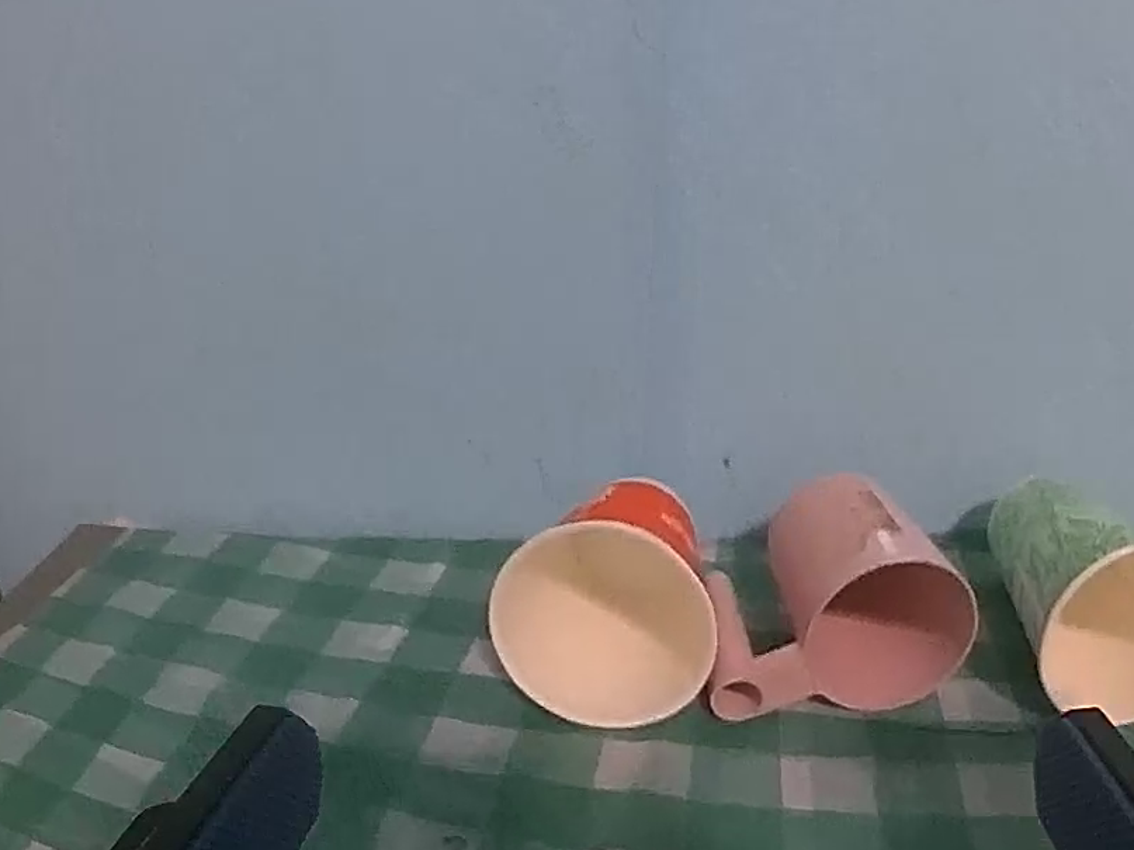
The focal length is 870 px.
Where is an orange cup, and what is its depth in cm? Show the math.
Pixel: (604, 625)
Edges: (553, 526), (677, 711)
Size in pixels = sqrt((677 - 553)^2 + (711 - 526)^2) = 223 px
Real size: about 8.9 cm
Depth = focal length * real size / size in pixels = 870 * 8.9 / 223 = 34.7 cm
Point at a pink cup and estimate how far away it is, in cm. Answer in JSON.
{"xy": [877, 606], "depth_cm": 38.5}
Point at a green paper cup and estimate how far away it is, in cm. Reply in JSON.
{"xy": [1119, 613], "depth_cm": 36.2}
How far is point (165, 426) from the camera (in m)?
0.45
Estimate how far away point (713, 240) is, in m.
0.42
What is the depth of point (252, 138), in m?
0.39
